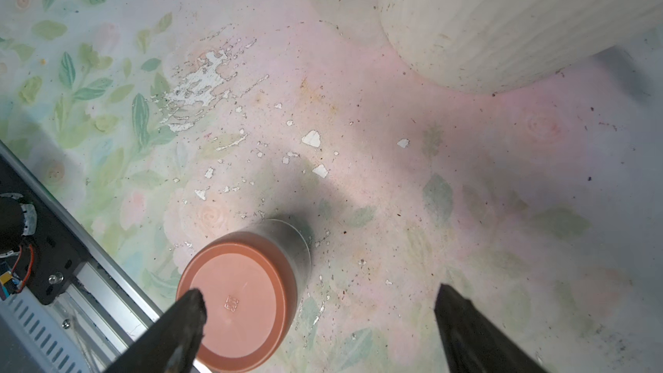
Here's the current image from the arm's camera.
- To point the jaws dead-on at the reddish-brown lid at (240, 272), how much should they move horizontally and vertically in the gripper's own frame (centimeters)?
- Move 5.0 cm left and 6.1 cm down.
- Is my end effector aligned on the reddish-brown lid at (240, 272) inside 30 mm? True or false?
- false
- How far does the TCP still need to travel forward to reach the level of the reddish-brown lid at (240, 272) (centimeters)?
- 6.1 cm ahead.
